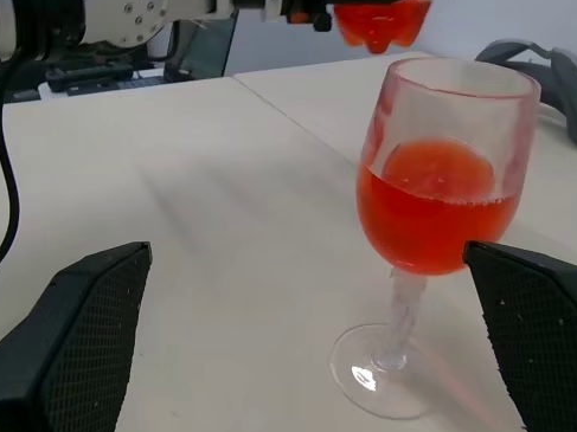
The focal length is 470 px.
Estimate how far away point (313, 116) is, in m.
0.586
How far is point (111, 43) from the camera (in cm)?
29.4
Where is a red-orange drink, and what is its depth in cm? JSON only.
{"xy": [429, 202], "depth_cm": 17.9}
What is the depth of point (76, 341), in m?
0.066
